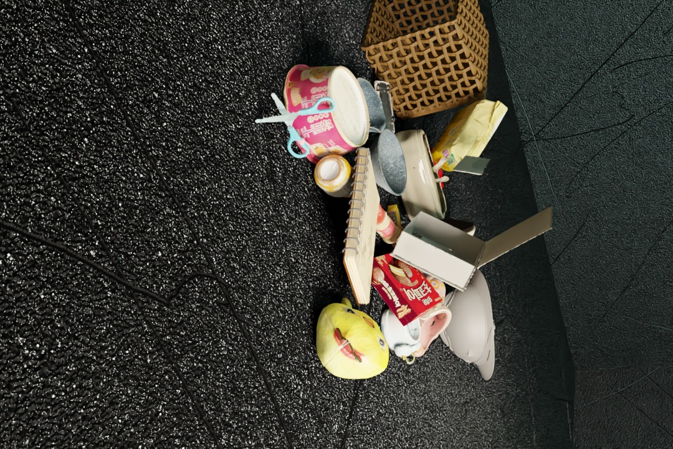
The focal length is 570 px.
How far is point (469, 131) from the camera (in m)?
1.290
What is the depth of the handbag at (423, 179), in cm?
134.1
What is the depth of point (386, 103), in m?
1.218
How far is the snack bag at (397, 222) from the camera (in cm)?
122.0
